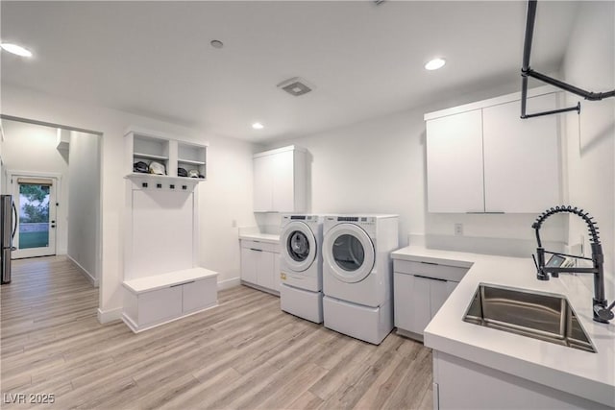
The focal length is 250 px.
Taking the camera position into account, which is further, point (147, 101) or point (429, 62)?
point (147, 101)

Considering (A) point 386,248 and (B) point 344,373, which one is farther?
(A) point 386,248

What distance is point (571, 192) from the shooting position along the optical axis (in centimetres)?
192

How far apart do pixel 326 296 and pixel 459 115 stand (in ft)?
7.49

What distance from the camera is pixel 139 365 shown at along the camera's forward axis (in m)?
2.11

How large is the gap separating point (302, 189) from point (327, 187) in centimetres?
42

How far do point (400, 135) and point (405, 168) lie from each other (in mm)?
414

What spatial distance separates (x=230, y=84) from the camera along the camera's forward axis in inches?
95.4

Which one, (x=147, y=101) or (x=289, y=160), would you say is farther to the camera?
(x=289, y=160)

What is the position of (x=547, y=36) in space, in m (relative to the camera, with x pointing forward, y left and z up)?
(1.75, -1.68, 1.18)

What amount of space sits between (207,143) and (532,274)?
12.1 ft

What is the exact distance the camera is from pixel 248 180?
14.6 ft

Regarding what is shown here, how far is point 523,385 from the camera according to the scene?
0.74 meters

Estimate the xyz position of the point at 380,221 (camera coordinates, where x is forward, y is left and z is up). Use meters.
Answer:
(2.50, -0.72, -0.16)

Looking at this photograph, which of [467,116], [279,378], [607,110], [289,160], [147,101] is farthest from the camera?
[289,160]

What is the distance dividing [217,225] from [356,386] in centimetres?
299

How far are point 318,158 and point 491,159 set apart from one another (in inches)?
89.9

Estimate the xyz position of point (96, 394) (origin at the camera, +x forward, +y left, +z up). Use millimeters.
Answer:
(1787, 1503, -1349)

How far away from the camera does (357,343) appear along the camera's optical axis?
8.06 ft

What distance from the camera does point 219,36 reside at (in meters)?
1.74

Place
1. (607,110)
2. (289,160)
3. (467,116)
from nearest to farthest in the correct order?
(607,110)
(467,116)
(289,160)

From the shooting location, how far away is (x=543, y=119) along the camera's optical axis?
2033 mm

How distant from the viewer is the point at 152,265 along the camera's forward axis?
125 inches
